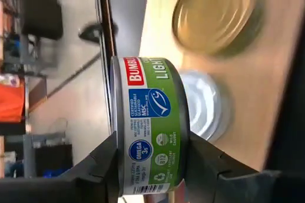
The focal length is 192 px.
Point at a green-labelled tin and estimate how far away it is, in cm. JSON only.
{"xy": [149, 123], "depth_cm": 8.5}
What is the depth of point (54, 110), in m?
3.396
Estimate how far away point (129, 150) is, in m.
0.084
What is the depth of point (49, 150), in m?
2.663
